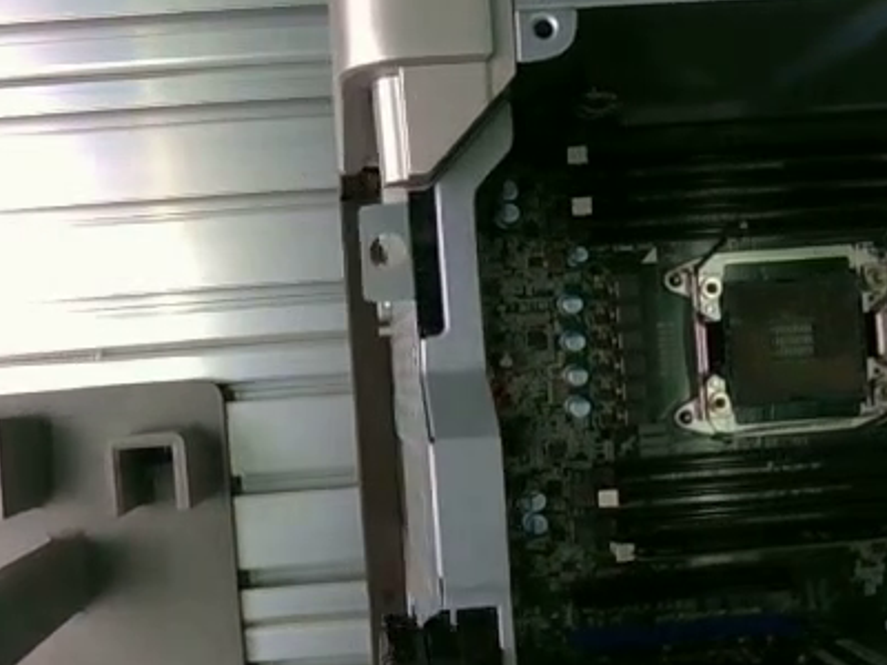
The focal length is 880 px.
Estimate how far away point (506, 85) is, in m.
0.210
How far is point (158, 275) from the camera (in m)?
0.371
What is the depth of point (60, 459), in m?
0.365
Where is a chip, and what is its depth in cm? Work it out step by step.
Pixel: (794, 326)
Endpoints: (793, 262), (793, 404)
Apparent span = 404 - 262 = 142 px
Actual span: about 5.8 cm
Depth = focal length * actual span / apparent span = 880 * 5.8 / 142 = 35.9 cm
